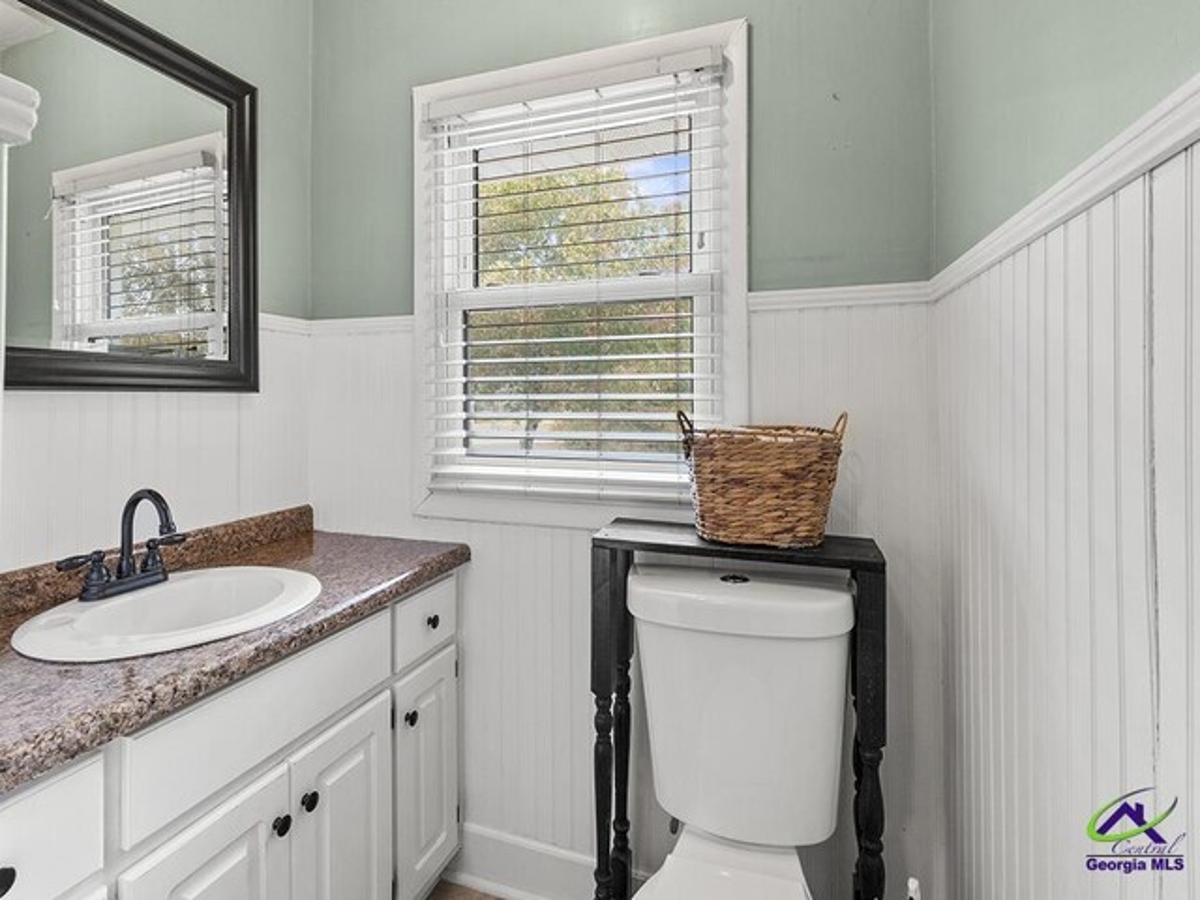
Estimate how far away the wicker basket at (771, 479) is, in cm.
121.2
